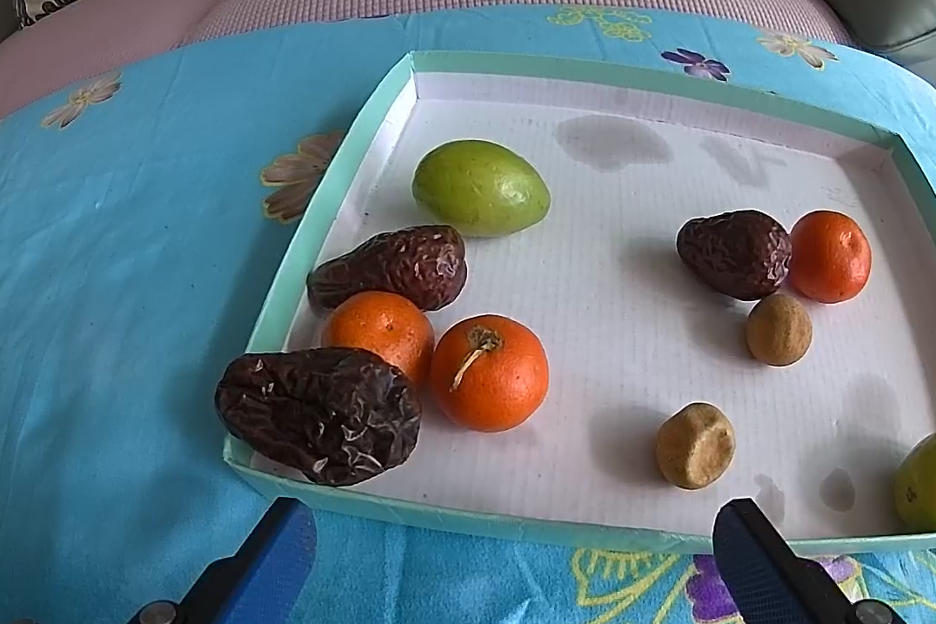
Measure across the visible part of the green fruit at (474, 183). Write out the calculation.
Actual size ≈ 5.0 cm
Endpoints: (428, 153), (534, 224)
Apparent size = √((534 − 428)² + (224 − 153)²) = 128 px
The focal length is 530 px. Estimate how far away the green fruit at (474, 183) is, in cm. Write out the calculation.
Depth = focal length × actual size ÷ apparent size = 530 × 5.0 ÷ 128 = 20.7 cm
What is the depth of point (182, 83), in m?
0.307
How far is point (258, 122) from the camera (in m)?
0.274
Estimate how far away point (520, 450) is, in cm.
17.0
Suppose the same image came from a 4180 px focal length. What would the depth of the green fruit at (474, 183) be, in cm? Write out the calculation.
Depth = focal length × actual size ÷ apparent size = 4180 × 5.0 ÷ 128 = 163.3 cm
